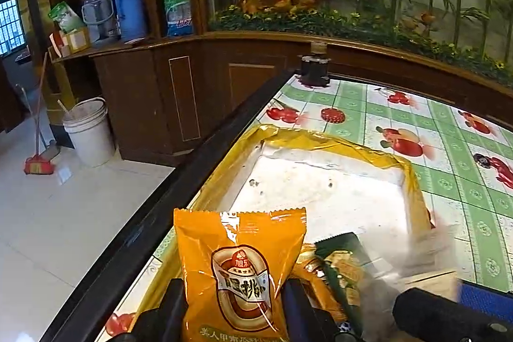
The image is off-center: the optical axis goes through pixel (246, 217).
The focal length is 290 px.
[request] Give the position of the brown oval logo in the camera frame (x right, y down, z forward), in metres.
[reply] 0.002, 0.027, 0.114
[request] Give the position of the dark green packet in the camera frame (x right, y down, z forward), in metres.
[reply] 0.081, 0.035, 0.194
